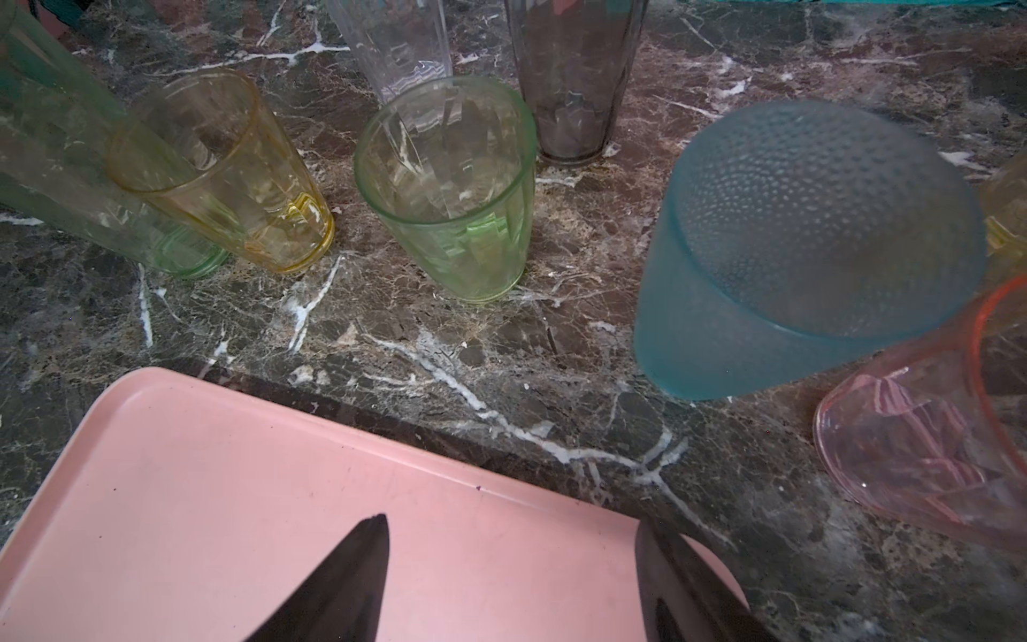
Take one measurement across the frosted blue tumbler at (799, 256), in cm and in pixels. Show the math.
Physical size ≈ 8.1 cm
Edges: (748, 107), (836, 364)
Size in pixels = √((836 − 748)² + (364 − 107)²) = 272 px
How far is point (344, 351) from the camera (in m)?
0.234
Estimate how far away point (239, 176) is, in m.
0.182
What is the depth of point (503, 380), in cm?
21.5
